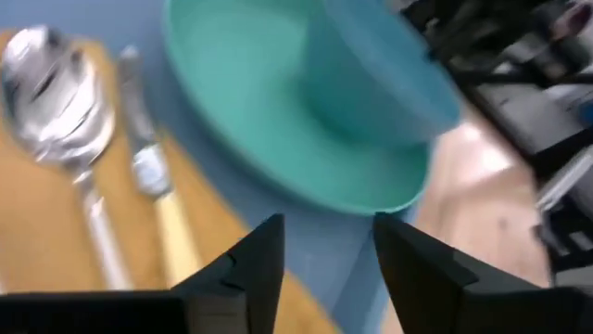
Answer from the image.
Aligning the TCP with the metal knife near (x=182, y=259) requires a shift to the left.
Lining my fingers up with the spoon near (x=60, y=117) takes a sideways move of 12.9 cm to the left.
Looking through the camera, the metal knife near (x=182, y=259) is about 14.6 cm away.
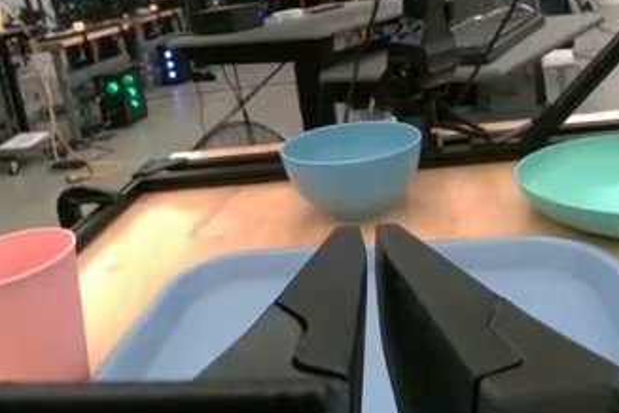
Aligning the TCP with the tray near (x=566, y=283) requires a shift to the right.
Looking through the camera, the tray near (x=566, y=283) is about 47.3 cm away.
